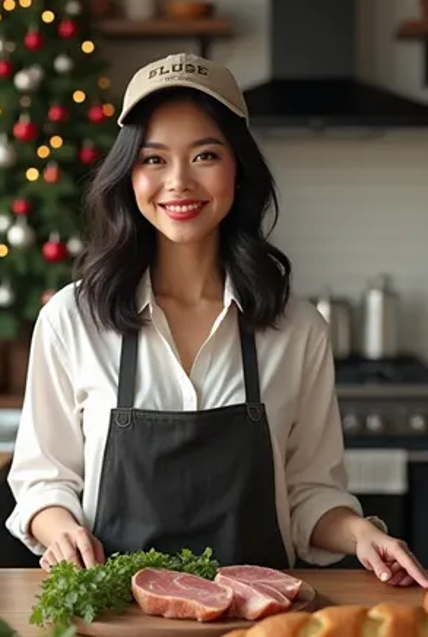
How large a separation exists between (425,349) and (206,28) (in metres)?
1.60

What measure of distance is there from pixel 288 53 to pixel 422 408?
1.53m

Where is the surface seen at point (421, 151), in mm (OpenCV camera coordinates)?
(852, -687, 6101)

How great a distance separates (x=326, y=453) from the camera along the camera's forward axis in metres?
2.81

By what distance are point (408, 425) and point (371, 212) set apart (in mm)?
1114

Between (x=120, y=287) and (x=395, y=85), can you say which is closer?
(x=120, y=287)

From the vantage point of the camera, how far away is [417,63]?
6069mm

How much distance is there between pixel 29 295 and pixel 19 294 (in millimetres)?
73

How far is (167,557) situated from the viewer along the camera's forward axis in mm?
2292

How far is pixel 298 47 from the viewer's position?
5.88m

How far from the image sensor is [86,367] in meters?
2.73

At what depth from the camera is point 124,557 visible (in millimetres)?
2215

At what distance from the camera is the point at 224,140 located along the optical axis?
106 inches

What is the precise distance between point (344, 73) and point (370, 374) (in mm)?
1221

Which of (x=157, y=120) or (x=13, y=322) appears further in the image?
(x=13, y=322)

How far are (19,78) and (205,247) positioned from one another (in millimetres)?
2599

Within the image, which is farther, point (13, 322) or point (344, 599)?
point (13, 322)

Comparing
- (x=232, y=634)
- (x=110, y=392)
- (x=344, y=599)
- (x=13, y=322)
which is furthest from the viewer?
(x=13, y=322)

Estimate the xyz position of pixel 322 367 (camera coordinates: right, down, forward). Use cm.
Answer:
(21, 9, 281)

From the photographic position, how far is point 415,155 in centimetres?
610

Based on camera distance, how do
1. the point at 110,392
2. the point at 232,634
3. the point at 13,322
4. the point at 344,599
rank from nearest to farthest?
the point at 232,634 < the point at 344,599 < the point at 110,392 < the point at 13,322

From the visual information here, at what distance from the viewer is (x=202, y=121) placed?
8.74ft

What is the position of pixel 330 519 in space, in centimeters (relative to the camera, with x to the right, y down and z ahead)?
(21, 37, 270)
